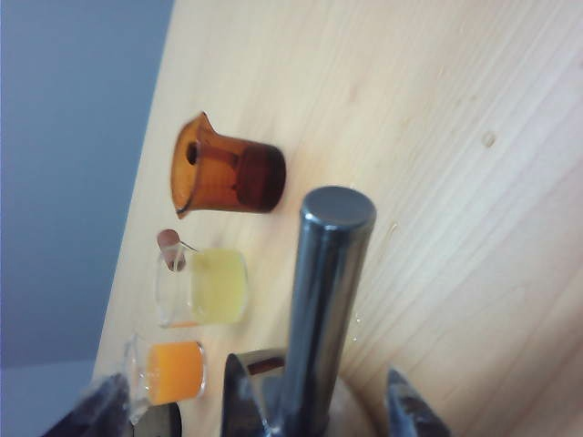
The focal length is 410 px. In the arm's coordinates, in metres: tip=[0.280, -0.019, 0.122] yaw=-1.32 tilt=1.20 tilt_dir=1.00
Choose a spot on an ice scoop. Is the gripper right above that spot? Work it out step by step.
Ice scoop: at (314, 300)
Where the gripper would land: (506, 358)
Error right in the picture ~ -0.001 m
Error up in the picture ~ 0.018 m
Picture right, in the arm's axes = (cos(yaw), sin(yaw)) = (cos(-1.32), sin(-1.32)) = (0.248, -0.969)
Picture up, in the arm's axes = (-sin(yaw), cos(yaw)) = (0.969, 0.248)
Move = error right * picture right + error up * picture up = -0.001 * (0.248, -0.969) + 0.018 * (0.969, 0.248) = (0.017, 0.005) m
Target = tip + move = (0.280, -0.019) + (0.017, 0.005) = (0.297, -0.014) m
Length of the move = sqrt(0.017**2 + 0.005**2) = 0.018 m
Lined up (within 0.02 m)? 0.018 < 0.02, so yes
